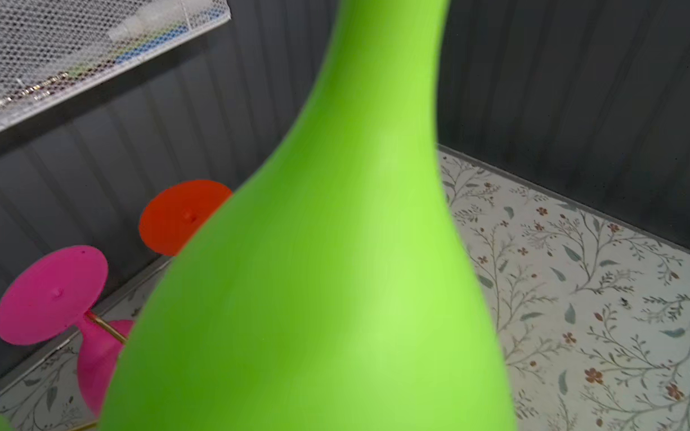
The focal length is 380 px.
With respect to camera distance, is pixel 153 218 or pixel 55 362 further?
pixel 55 362

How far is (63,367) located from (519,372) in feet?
2.06

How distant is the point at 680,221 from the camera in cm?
66.4

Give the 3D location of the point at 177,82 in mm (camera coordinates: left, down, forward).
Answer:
(261, -192, 549)

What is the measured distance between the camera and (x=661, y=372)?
51.4 cm

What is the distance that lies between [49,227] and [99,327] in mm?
316

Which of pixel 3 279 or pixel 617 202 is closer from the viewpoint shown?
pixel 3 279

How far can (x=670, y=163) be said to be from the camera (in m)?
0.63

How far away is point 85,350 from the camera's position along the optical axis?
0.910 feet

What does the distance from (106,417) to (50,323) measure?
229 millimetres

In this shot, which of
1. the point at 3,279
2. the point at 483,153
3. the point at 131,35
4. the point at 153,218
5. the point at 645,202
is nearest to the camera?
the point at 153,218

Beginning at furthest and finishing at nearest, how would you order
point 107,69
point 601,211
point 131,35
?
point 601,211 → point 131,35 → point 107,69

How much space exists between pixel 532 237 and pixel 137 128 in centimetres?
63.3

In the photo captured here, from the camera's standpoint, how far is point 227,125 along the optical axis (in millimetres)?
665

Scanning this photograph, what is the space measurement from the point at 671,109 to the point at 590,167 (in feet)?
0.45

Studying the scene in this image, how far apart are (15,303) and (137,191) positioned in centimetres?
37.1

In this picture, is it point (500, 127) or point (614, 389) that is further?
point (500, 127)

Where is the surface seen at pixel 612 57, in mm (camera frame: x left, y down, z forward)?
(-372, -211, 592)

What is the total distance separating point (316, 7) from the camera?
0.71 m

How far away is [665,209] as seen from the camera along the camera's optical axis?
26.31 inches

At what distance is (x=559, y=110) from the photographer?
2.228ft

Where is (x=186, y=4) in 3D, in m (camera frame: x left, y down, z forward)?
(0.183, -0.228, 0.407)

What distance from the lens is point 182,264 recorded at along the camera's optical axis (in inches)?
2.32
